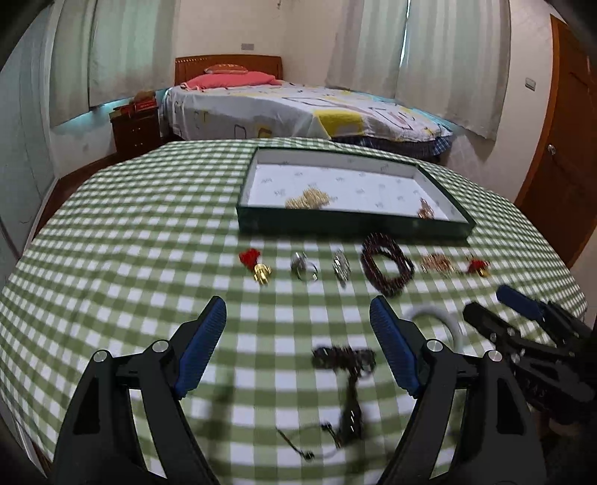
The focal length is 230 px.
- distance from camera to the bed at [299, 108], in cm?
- approx. 61.4 centimeters
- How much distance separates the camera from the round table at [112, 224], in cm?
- approx. 24.4 centimeters
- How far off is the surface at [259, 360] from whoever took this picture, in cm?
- approx. 14.9 centimeters
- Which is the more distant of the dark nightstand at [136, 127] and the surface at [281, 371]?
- the dark nightstand at [136, 127]
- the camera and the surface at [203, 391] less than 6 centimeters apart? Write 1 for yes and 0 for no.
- 0
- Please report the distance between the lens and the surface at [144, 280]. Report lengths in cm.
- approx. 18.7 centimeters
